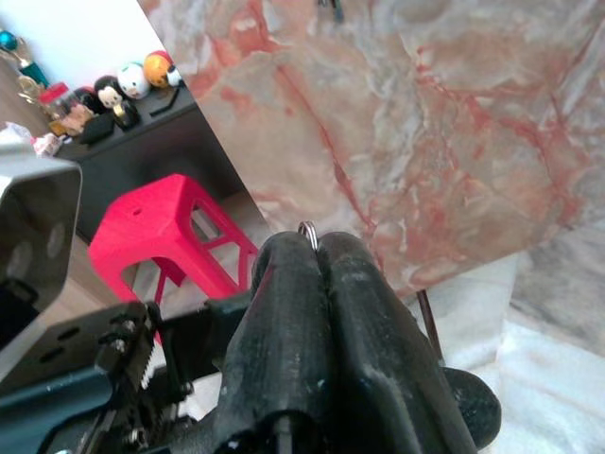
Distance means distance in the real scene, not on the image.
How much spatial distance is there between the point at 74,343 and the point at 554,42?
64.7 centimetres

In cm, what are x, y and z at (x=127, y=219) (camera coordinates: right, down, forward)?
(-45.4, -0.3, 101.7)

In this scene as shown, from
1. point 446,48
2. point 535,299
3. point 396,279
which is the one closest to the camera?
point 446,48

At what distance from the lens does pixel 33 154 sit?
0.370 feet

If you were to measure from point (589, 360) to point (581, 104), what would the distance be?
511 millimetres

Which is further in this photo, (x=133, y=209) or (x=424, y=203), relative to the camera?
(x=133, y=209)

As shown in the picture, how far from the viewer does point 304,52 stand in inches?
19.20

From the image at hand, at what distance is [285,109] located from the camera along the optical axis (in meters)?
0.53

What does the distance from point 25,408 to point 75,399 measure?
1.0 cm

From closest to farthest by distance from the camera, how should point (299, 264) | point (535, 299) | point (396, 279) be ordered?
point (299, 264), point (396, 279), point (535, 299)

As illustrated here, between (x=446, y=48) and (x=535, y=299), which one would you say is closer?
(x=446, y=48)

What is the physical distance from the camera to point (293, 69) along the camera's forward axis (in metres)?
0.50

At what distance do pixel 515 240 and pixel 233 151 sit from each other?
1.808 ft

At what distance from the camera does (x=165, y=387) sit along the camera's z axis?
0.14 meters

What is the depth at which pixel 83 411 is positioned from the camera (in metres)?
0.10

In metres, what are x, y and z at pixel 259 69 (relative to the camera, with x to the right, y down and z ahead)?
(-0.050, -0.195, 0.493)

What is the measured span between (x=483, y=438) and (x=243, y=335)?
6.8 cm

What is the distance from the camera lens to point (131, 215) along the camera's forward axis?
1024 mm

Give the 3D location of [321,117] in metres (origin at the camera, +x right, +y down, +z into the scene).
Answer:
(0.032, -0.145, 0.539)

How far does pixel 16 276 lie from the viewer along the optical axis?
110 millimetres

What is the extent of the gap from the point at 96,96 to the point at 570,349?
1594 millimetres

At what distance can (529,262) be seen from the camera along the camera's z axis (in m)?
0.94

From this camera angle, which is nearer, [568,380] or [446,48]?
[446,48]
